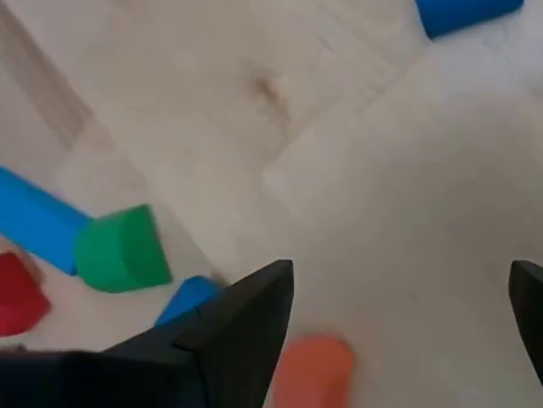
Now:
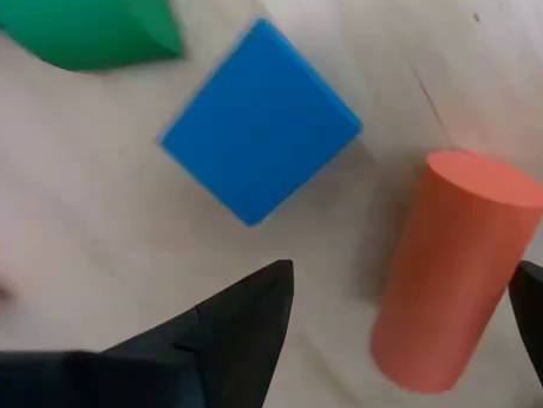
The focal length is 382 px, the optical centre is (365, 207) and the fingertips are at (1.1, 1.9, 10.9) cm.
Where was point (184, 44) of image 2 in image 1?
[171, 275]
